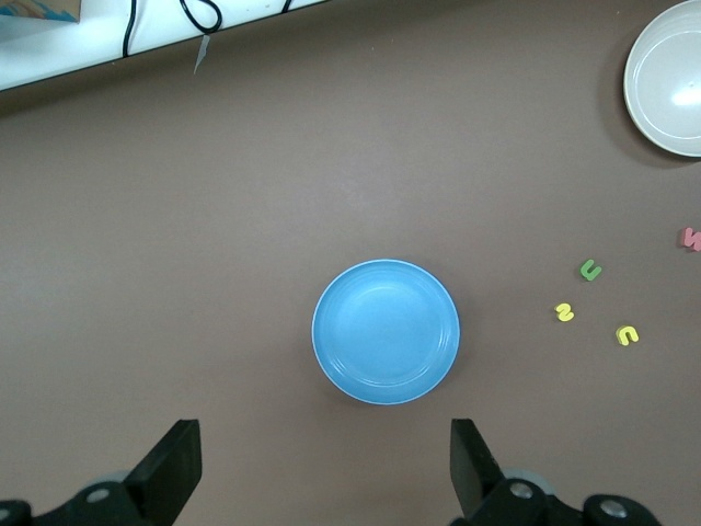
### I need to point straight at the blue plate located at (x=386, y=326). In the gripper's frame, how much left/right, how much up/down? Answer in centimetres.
right 5.4 cm, down 5.5 cm

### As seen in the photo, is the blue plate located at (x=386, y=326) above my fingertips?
yes

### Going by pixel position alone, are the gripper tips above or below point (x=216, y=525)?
above

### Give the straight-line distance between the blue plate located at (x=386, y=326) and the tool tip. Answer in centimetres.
42.7 cm

